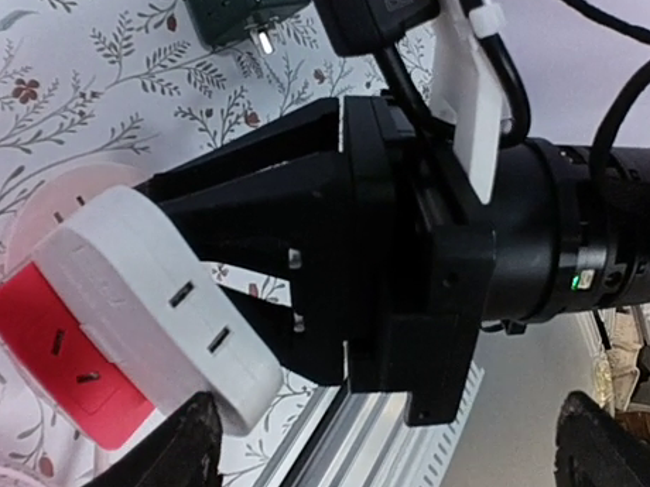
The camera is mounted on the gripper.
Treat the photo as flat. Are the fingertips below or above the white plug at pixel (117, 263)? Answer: below
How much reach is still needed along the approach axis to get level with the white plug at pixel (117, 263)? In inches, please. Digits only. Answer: 0.5
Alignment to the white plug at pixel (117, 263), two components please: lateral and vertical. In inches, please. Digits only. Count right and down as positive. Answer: (-2.3, -1.3)
